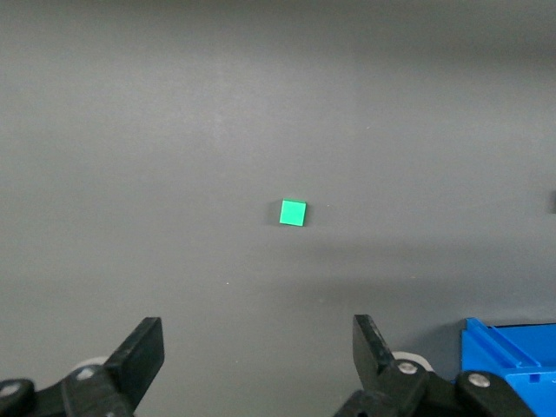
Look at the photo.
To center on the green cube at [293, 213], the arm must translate right.
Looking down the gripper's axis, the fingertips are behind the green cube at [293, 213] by 369 millimeters.
